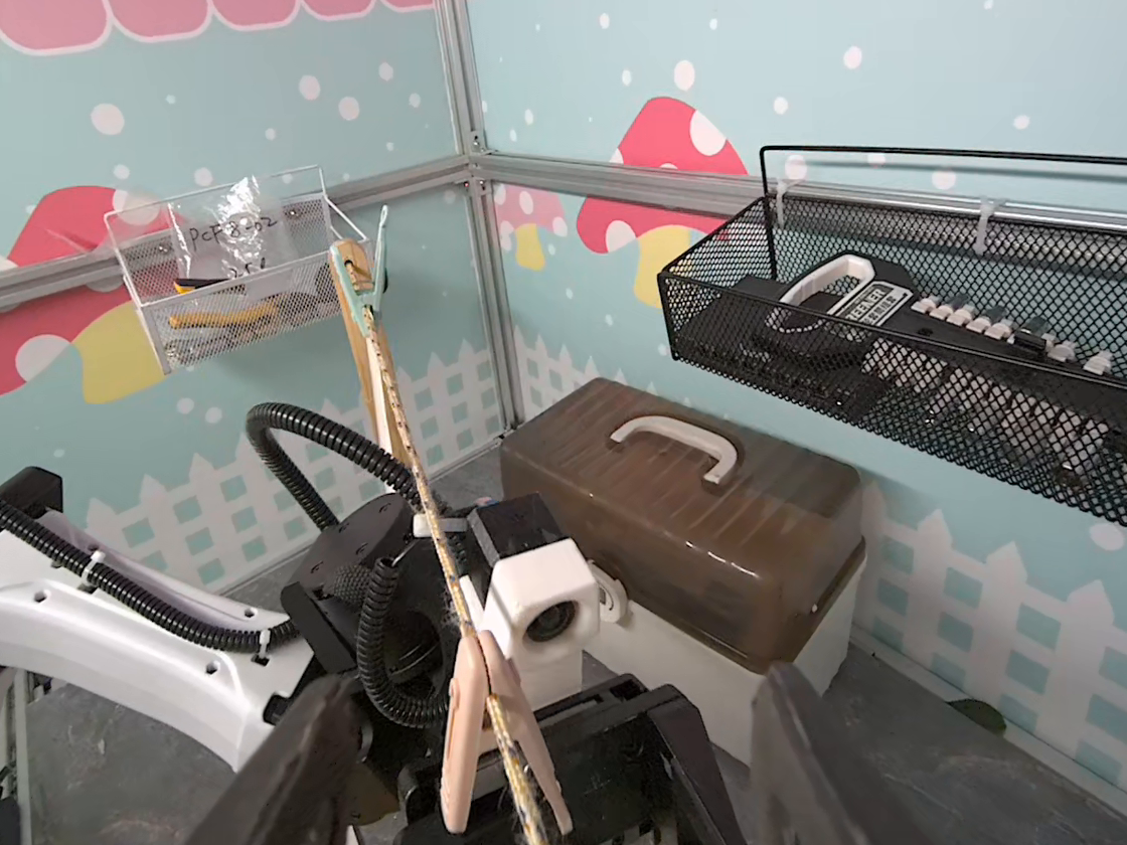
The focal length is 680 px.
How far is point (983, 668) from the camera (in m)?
0.64
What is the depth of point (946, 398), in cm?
42.2
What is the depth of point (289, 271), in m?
0.75
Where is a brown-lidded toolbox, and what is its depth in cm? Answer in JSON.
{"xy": [710, 512], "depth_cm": 56.8}
